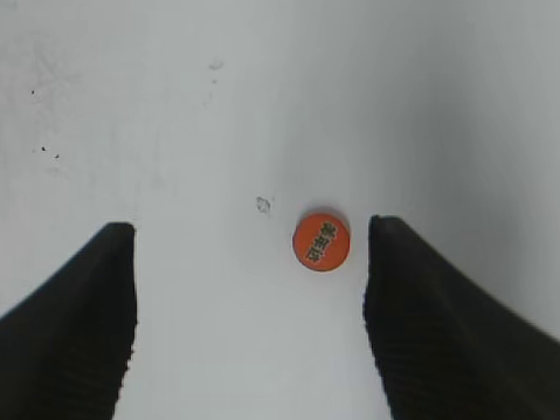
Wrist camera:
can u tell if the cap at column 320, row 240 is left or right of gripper Right!
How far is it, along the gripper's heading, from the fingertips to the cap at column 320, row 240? 13.9 cm ahead.
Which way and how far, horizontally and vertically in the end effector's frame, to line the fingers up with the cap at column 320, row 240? The gripper should go 3.6 cm right and 8.8 cm down.
